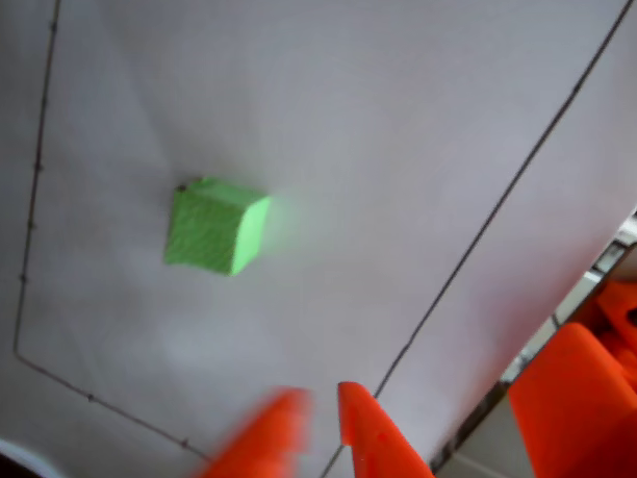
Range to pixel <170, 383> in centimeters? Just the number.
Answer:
22
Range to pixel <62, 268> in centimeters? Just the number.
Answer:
21
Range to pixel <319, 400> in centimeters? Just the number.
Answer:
20
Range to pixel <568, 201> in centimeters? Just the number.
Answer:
14
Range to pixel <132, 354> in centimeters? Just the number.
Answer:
22
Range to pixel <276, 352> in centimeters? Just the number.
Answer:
20
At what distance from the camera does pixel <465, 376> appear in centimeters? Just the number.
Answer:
18
